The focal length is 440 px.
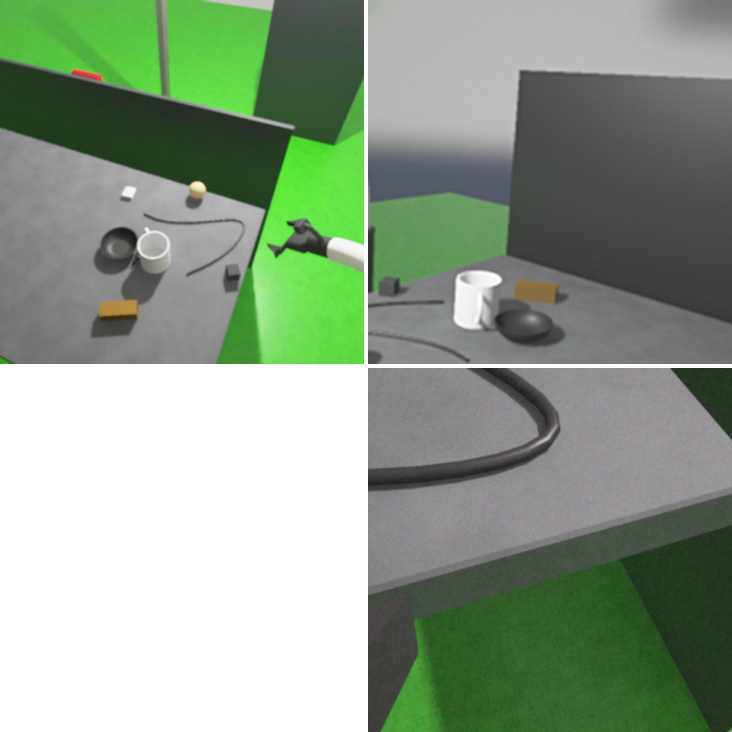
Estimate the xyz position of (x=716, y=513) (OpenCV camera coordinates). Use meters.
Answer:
(0.076, -0.016, 0.199)

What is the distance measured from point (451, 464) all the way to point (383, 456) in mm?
35

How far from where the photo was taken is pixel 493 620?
118.2 centimetres

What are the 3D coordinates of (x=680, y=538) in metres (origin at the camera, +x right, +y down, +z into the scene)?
(0.061, -0.006, 0.205)

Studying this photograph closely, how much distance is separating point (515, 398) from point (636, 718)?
0.963 meters

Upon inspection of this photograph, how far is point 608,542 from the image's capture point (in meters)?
0.187

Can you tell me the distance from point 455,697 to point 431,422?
96.2 centimetres

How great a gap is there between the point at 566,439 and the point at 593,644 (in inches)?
38.86

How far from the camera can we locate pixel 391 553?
16.8cm

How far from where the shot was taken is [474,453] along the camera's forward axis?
7.83 inches

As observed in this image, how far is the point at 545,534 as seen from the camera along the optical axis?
173mm

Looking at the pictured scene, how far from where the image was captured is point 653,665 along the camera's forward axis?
1.108 m

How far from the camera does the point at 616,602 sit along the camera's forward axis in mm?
1213

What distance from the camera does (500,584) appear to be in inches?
7.23

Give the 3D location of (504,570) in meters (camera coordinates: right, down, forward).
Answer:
(-0.018, 0.008, 0.177)

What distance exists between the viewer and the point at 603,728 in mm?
1021
